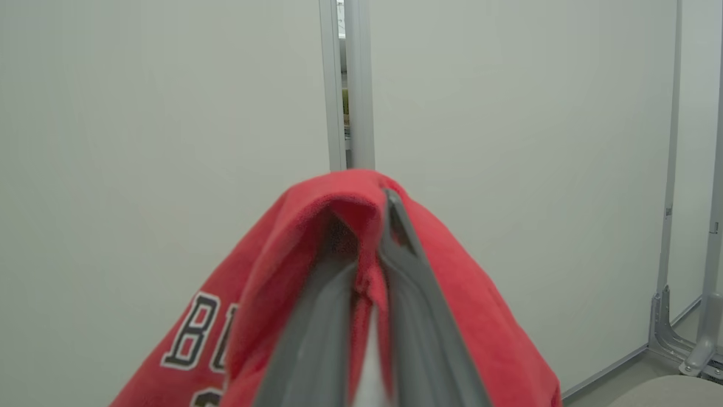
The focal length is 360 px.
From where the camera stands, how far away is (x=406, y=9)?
1.868 ft

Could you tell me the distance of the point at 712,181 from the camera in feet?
3.555

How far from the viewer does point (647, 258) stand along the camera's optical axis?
994 millimetres

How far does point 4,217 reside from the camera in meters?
0.389

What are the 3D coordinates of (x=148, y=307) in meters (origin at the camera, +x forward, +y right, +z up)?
(0.468, -0.268, -0.131)

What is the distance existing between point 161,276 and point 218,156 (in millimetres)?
166

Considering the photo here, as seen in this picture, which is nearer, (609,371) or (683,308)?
(609,371)

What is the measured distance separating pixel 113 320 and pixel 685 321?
149.0 cm

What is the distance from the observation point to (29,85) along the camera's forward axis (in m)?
0.381

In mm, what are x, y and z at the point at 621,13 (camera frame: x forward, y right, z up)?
(796, 620, 452)

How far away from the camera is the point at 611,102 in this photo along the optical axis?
0.826 metres

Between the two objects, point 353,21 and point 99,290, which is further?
point 353,21

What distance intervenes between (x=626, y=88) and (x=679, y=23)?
0.942 feet

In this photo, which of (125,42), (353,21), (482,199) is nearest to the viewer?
(125,42)

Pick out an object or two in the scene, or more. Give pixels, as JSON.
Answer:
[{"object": "red garment", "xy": [474, 321]}]

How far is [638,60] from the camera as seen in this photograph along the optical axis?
85.0cm

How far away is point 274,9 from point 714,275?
4.526 ft

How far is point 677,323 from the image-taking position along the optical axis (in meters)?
1.096
